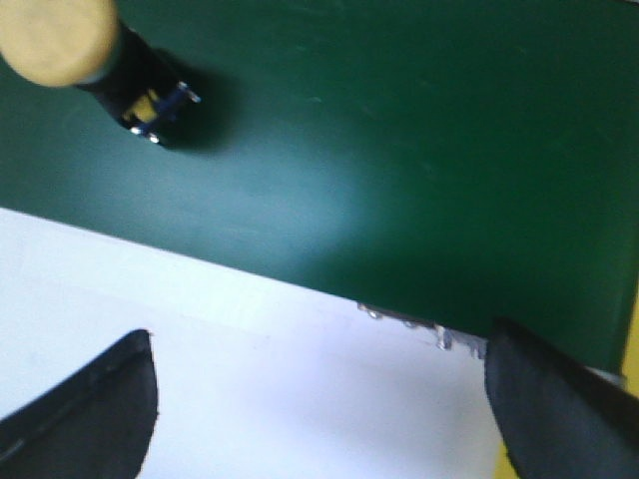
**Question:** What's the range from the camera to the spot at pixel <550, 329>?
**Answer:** 20.4 cm

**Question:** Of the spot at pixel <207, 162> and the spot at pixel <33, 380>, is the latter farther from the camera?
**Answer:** yes

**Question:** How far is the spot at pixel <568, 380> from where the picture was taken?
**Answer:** 8.5 cm

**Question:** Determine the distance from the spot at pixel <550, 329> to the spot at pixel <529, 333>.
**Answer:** 11.3 cm

